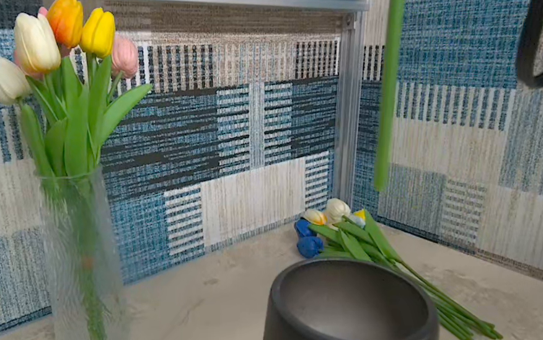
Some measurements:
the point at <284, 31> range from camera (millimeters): 762
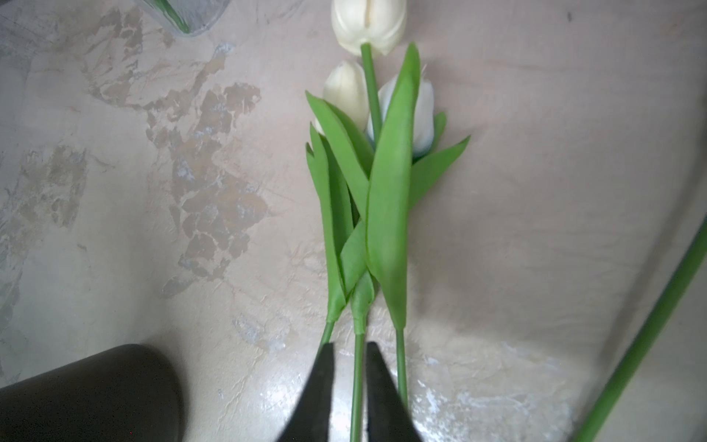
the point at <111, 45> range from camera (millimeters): 268
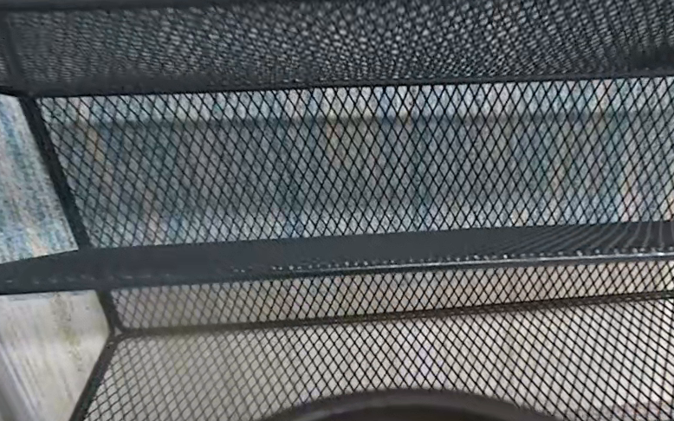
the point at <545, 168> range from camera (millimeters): 291
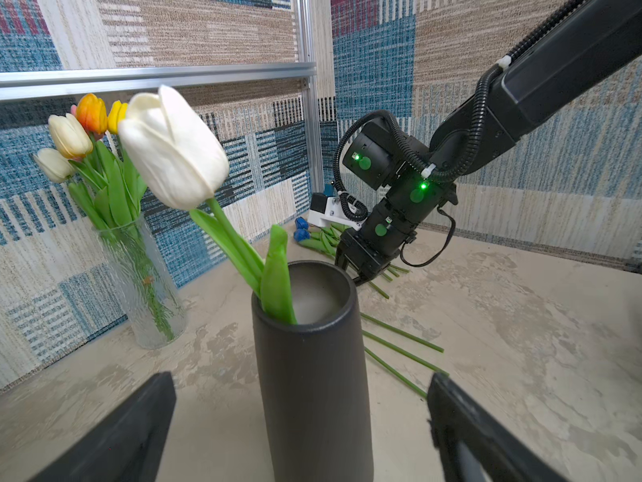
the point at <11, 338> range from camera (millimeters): 390
